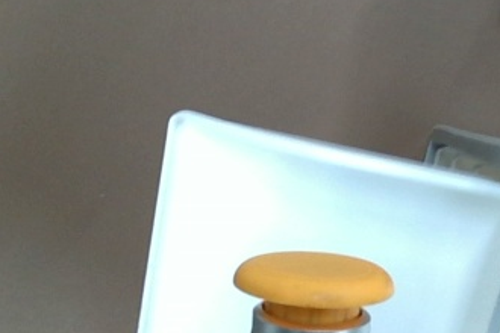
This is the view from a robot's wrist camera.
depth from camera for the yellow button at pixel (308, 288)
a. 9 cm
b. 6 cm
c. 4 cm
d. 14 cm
d
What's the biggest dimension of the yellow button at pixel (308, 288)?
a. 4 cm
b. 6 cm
a
